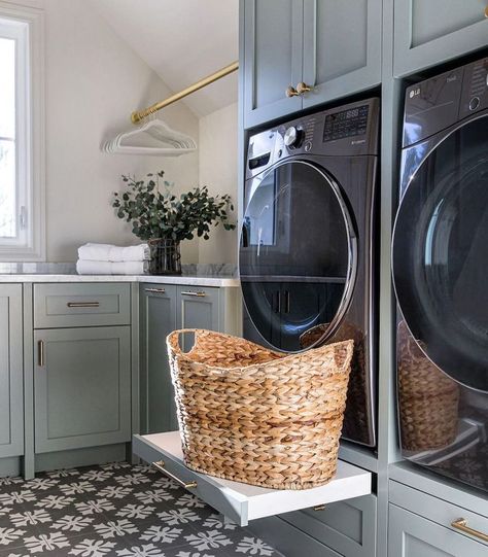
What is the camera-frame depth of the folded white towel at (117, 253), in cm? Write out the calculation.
Edge pixels: (77, 252), (149, 253)
True span parallel to the image plane ≈ 34.6 cm
Apparent span = √((149 − 77)² + (253 − 252)²) = 72 px
Focal length ≈ 670 px
Distance = focal length × true span / apparent span = 670 × 34.6 / 72 = 322.0 cm
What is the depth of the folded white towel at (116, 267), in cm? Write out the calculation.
Edge pixels: (76, 267), (148, 267)
True span parallel to the image plane ≈ 34.5 cm
Apparent span = 148 − 76 = 72 px
Distance = focal length × true span / apparent span = 670 × 34.5 / 72 = 321.0 cm
